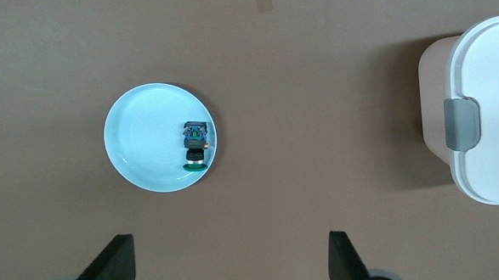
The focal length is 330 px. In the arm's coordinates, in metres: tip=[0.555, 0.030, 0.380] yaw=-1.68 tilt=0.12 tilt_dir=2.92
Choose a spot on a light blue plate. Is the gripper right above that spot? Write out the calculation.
Light blue plate: pixel (146, 119)
Where the gripper would land: (251, 103)
Gap right in the image ≈ -0.174 m
Gap up in the image ≈ -0.022 m
Image right, in the arm's axes = (cos(yaw), sin(yaw)) = (cos(-1.68), sin(-1.68)) = (-0.109, -0.994)
Image up, in the arm's axes = (-sin(yaw), cos(yaw)) = (0.994, -0.109)
Move = gap right × image right + gap up × image up = -0.174 × (-0.109, -0.994) + (-0.022) × (0.994, -0.109) = (-0.003, 0.175) m
Target = tip + move = (0.555, 0.030) + (-0.003, 0.175) = (0.552, 0.205) m
Distance to move = √((-0.003)² + 0.175²) = 0.175 m
Lined up (within 0.02 m)? 0.175 ≥ 0.02, so no
